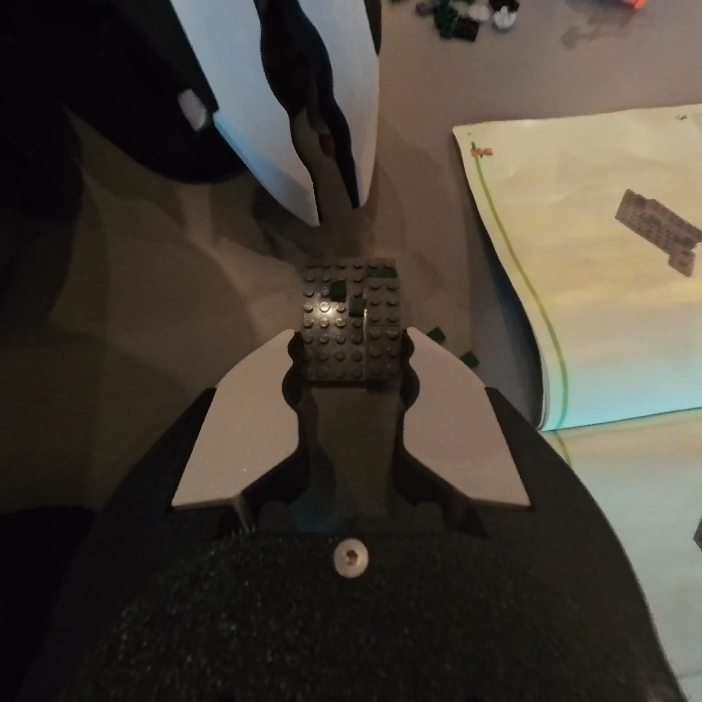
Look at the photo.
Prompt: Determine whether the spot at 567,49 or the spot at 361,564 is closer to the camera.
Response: The spot at 361,564.

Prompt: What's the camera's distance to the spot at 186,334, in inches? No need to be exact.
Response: About 6 inches.

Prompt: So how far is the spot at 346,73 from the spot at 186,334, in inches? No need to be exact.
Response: About 5 inches.

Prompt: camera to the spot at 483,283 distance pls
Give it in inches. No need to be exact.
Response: About 6 inches.

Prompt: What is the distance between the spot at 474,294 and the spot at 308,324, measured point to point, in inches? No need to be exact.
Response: About 4 inches.

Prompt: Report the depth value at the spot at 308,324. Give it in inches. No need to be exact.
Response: About 6 inches.

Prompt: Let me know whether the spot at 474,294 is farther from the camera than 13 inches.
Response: No.

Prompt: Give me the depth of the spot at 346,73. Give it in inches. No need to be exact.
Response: About 5 inches.

